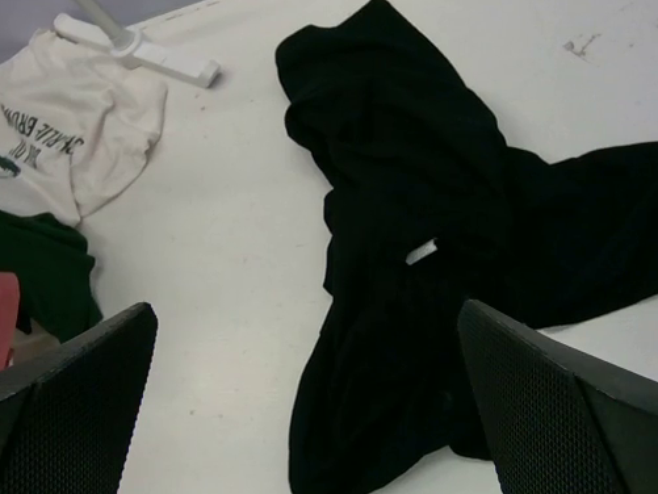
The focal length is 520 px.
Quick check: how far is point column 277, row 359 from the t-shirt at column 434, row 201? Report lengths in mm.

Just about 208 mm.

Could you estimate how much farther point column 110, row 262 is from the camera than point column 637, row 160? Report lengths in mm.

171 mm more distance.

